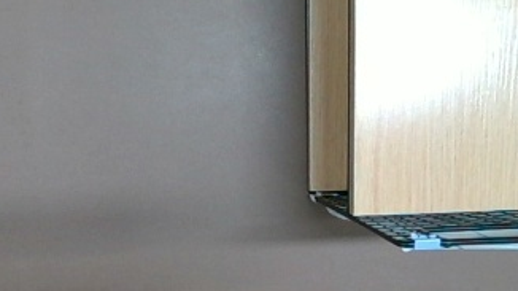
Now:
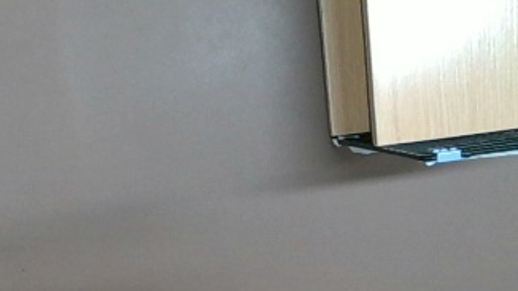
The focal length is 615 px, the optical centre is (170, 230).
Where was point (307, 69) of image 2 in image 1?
[289, 117]
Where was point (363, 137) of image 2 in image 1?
[341, 196]
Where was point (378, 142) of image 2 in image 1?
[355, 211]
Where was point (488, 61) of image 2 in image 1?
[479, 135]
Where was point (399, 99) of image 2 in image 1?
[381, 167]
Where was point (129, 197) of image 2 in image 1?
[89, 236]
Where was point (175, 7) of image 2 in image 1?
[155, 39]
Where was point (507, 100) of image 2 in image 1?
[496, 180]
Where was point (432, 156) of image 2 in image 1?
[410, 242]
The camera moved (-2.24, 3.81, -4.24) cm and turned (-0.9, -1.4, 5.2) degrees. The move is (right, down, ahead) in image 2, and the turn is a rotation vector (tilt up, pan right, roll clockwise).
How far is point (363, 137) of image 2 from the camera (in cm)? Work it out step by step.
In image 1: (341, 196)
Lens distortion: small
With the camera's turn undone = (341, 196) rotated by (0.9, 1.4, -5.2) degrees = (353, 170)
Shift in y = 170 - 137 = 33 px
Pixels from centre = 170 - 230 = -60 px
Depth = (focal length * move down - pixels from centre * move ahead) / shift = (615 * 3.81 - (-60) * (-4.24)) / 33 = (2343.15 - 254.4) / 33 = 2088.75 / 33 = 63.3 cm
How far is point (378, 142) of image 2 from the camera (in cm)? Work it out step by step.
In image 1: (355, 211)
Lens distortion: small
With the camera's turn undone = (355, 211) rotated by (0.9, 1.4, -5.2) degrees = (369, 184)
Shift in y = 184 - 142 = 42 px
Pixels from centre = 184 - 230 = -46 px
Depth = (focal length * move down - pixels from centre * move ahead) / shift = (615 * 3.81 - (-46) * (-4.24)) / 42 = (2343.15 - 195.04) / 42 = 2148.11 / 42 = 51.1 cm
